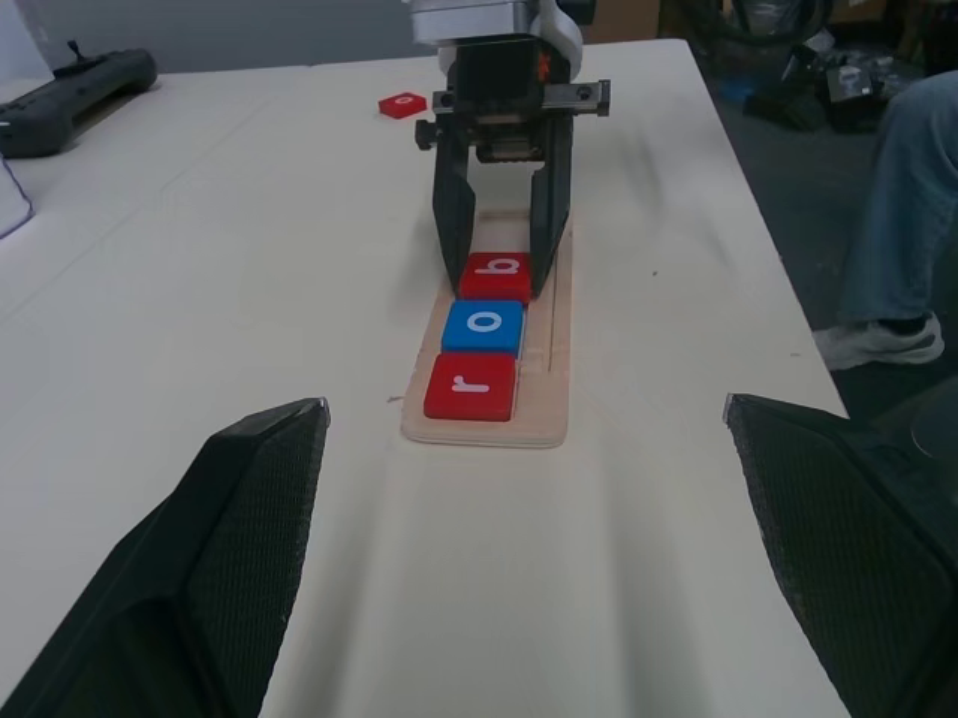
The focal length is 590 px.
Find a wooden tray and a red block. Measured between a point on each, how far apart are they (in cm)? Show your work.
Wooden tray: pixel (541, 418), depth ≈ 20.7 cm
Red block: pixel (470, 385), depth ≈ 21.6 cm
Offset in the image plane ≈ 2.7 cm
Depth offset = 21.6 - 20.7 = 0.9 cm
Straight-line distance = √(offset in the image plane² + depth offset²) = √(2.7² + 0.9²) = 2.8 cm
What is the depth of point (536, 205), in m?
0.260
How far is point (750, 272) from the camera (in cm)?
26.8
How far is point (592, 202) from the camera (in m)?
0.329
